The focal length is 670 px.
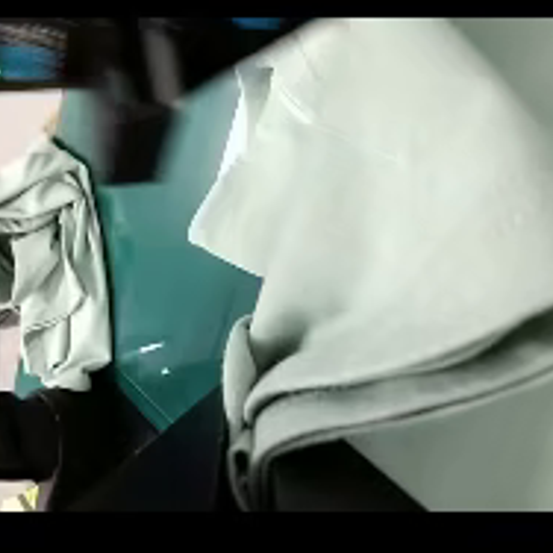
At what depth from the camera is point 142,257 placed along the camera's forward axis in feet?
2.152

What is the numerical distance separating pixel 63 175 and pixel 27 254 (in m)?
0.098

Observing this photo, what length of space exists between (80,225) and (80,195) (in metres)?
0.033

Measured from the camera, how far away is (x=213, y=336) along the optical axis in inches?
22.90

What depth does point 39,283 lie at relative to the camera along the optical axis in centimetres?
74.0

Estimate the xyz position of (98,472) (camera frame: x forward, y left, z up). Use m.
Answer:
(0.675, 0.183, -0.202)

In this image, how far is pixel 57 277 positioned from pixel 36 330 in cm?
6.9

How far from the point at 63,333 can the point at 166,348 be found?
0.166 meters

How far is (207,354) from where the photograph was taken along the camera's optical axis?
23.23 inches

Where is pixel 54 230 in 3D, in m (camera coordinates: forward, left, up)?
(0.741, 0.249, 0.052)

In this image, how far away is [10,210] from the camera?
0.729m

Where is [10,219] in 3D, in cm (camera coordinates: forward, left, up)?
(72.6, 29.4, 6.4)

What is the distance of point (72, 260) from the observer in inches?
27.96

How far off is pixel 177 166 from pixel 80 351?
24.1 centimetres

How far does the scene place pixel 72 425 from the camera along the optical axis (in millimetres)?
664

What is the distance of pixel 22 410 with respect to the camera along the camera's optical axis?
25.73 inches

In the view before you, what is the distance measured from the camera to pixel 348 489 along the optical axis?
113mm

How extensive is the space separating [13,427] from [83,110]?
13.41 inches
